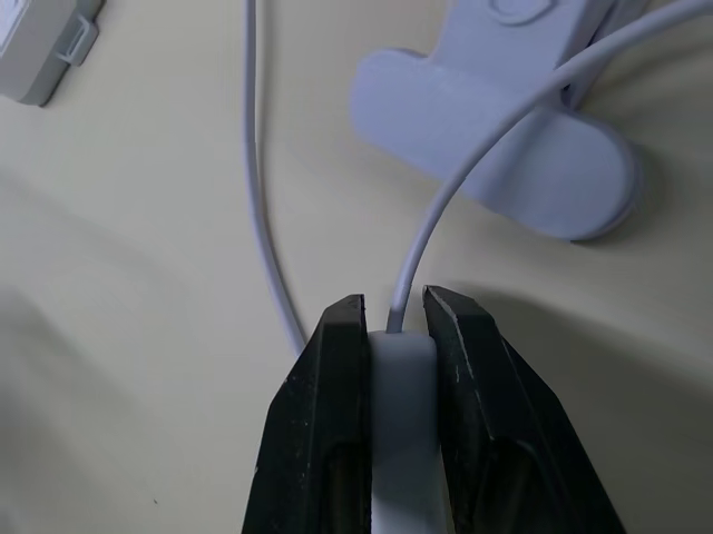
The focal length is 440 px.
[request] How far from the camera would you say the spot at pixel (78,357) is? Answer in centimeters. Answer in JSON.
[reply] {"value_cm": 18.8}
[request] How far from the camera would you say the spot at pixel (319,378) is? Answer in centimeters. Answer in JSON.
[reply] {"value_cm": 6.7}
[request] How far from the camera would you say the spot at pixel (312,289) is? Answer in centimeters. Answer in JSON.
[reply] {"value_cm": 13.7}
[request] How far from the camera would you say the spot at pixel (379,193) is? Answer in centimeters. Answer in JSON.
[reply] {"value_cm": 13.1}
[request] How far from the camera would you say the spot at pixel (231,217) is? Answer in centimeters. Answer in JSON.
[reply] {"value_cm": 15.8}
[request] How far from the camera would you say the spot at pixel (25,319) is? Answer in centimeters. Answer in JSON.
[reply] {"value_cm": 21.1}
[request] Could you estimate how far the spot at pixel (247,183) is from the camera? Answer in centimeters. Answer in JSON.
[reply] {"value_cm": 15.6}
